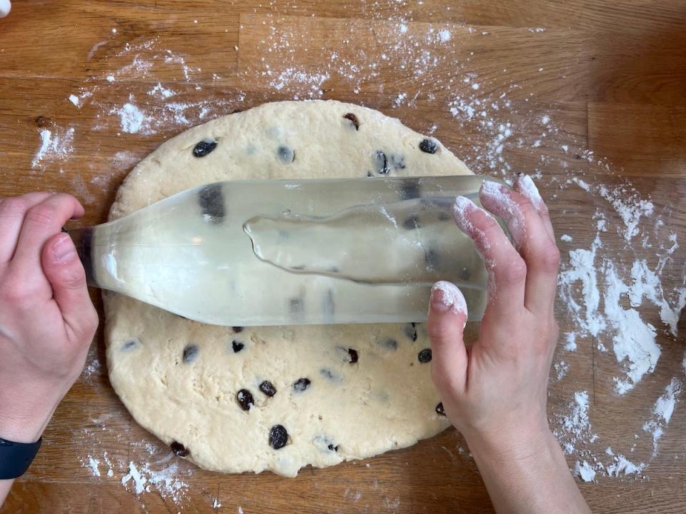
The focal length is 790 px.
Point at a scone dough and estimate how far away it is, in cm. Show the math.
Pixel: (295, 360)
Edge pixels: (258, 472), (295, 103)
Span in pixels = √((295 − 258)² + (472 − 103)²) = 371 px
Physical span ≈ 21.5 cm
Distance from the camera = focal length × physical span / span in pixels = 790 × 21.5 / 371 = 45.8 cm
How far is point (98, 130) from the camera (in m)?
0.489
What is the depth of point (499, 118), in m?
0.505
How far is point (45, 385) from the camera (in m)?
0.416
